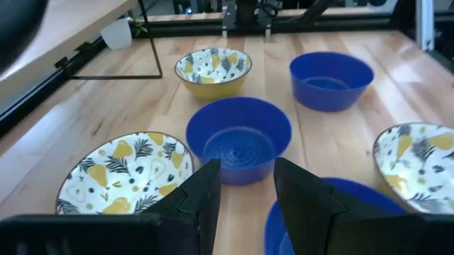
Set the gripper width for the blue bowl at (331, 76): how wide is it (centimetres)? About 11.1 centimetres, judging by the image.
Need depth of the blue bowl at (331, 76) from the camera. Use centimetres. 39.6 centimetres.
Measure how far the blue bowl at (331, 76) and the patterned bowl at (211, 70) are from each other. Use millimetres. ~211 millimetres
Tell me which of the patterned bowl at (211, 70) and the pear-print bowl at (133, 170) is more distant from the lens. I'd go with the patterned bowl.
